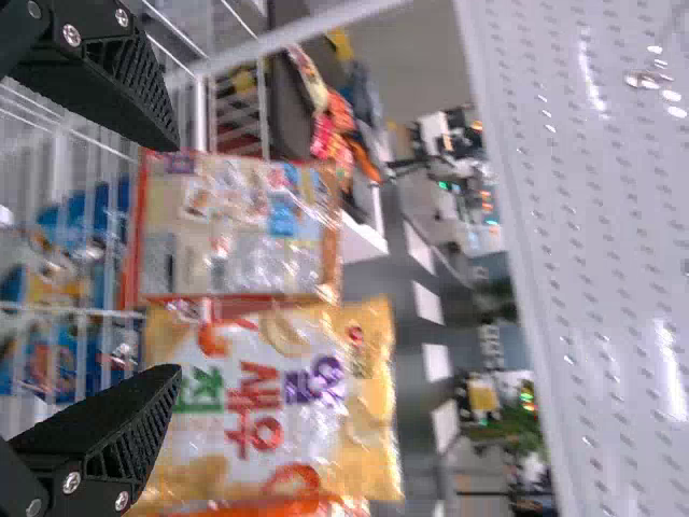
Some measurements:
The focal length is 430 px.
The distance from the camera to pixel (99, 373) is 43.1 cm.
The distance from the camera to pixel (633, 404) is 32.6 cm.
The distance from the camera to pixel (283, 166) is 44.2 cm.
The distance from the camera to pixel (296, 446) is 36.1 cm.
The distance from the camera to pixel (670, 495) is 30.8 cm.
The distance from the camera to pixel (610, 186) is 35.8 cm.
